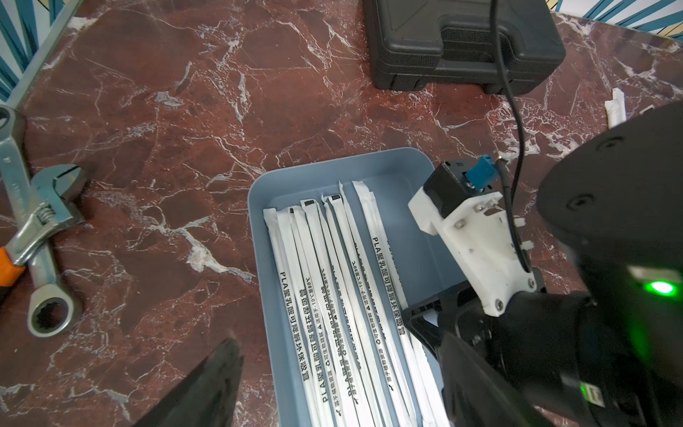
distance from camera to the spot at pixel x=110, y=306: 214 mm
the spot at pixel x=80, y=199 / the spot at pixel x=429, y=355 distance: 370 mm
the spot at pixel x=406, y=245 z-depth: 258 mm
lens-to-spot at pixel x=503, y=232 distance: 163 mm
